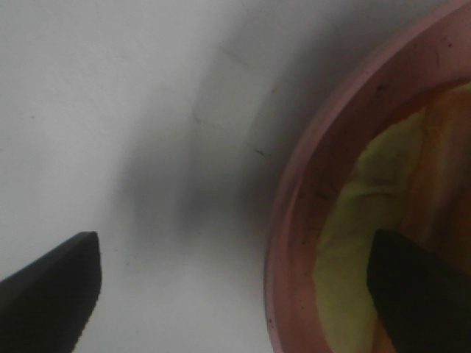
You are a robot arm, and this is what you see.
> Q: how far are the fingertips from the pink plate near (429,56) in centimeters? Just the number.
9.2
